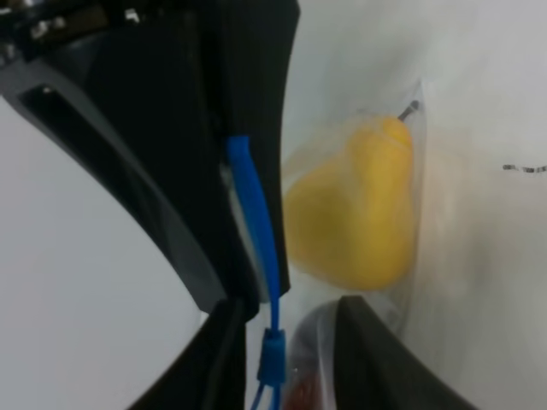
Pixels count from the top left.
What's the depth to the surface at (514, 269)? 20.8 cm.
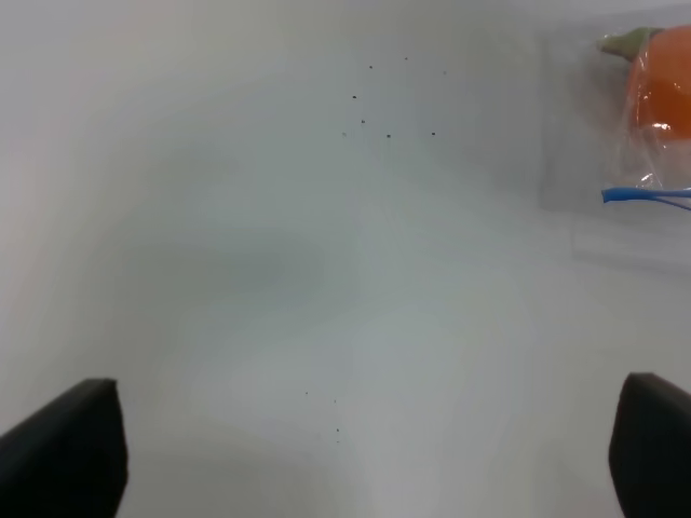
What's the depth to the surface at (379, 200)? 45.6 cm.
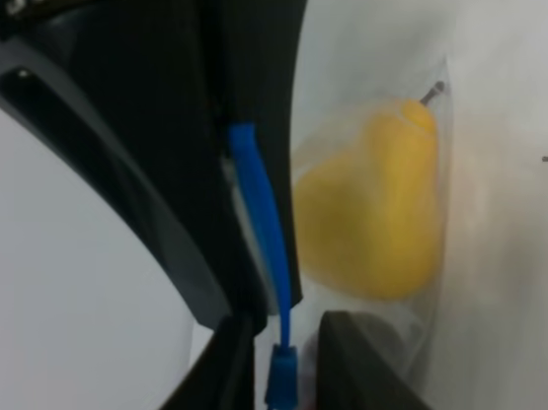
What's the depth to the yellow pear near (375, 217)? 21.6 cm.
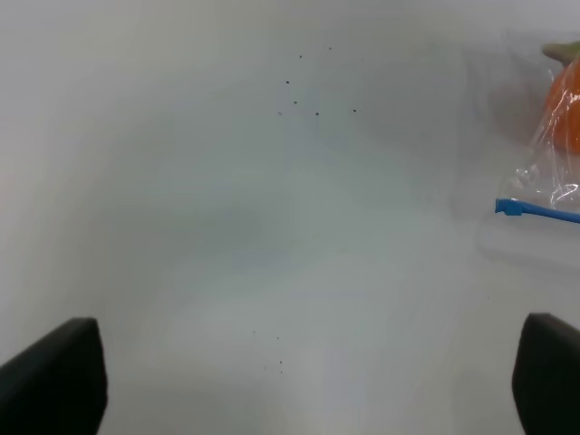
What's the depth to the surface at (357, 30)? 54.6 cm.
